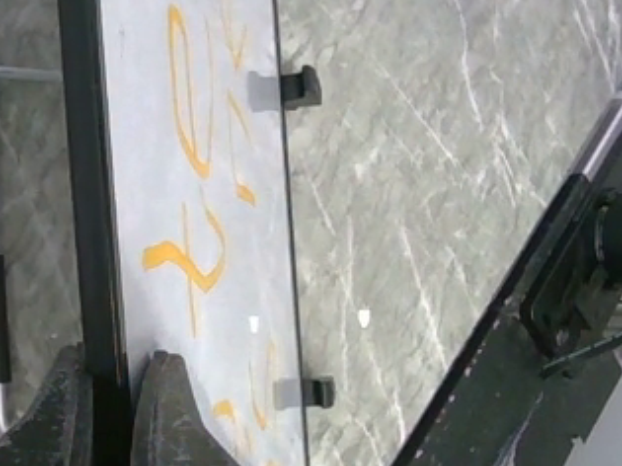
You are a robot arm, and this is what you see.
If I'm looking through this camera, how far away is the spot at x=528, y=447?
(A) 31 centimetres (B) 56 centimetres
B
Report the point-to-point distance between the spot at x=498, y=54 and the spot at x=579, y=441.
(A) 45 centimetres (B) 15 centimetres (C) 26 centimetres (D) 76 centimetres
C
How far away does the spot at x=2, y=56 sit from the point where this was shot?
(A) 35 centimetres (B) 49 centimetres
A
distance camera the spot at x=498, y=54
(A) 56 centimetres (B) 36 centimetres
A
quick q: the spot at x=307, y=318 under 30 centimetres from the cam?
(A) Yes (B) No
B
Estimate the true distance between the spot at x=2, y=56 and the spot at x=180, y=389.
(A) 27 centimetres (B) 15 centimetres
A
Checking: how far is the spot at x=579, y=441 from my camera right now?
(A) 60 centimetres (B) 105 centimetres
A
